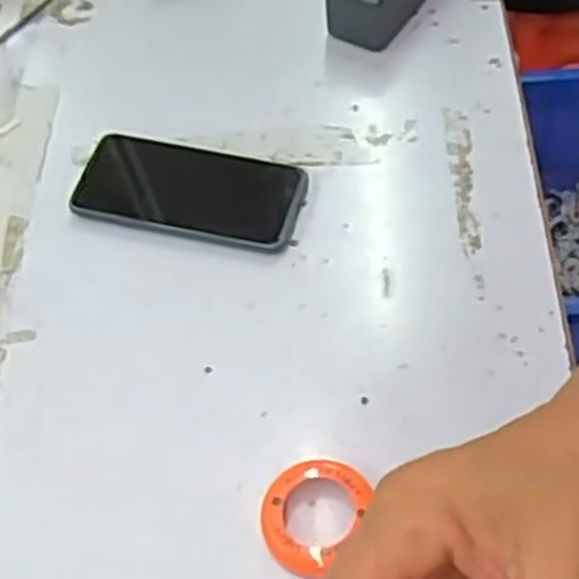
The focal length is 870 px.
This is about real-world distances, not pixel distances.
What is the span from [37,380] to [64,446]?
0.169ft

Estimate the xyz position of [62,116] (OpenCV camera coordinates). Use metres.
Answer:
(-0.175, -0.133, 0.693)

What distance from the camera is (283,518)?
482 mm

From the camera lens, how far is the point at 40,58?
0.739m

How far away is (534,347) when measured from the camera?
1.804 feet

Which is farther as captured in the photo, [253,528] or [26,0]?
[26,0]

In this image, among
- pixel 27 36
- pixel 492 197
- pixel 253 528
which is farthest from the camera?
pixel 27 36

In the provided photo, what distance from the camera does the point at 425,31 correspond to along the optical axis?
2.401 ft

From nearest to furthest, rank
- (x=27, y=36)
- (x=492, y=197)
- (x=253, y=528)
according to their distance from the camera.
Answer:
(x=253, y=528), (x=492, y=197), (x=27, y=36)

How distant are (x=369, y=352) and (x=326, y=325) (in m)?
0.034

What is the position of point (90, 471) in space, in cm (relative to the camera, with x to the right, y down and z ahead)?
(-12.1, 11.3, 53.1)

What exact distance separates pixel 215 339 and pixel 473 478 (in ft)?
1.157

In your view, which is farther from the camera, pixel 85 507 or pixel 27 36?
pixel 27 36

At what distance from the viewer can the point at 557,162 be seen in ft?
3.253

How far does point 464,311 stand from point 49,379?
0.902ft

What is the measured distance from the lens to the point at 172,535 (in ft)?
1.652

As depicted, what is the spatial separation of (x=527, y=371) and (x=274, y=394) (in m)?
0.161

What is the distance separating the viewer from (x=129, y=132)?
664 mm

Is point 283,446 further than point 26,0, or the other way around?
point 26,0

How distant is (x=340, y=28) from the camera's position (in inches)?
27.89

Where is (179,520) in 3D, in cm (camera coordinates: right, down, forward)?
(-6.5, 13.8, 51.0)

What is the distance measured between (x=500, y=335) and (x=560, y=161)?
1.639 feet

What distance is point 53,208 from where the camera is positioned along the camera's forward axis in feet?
2.122
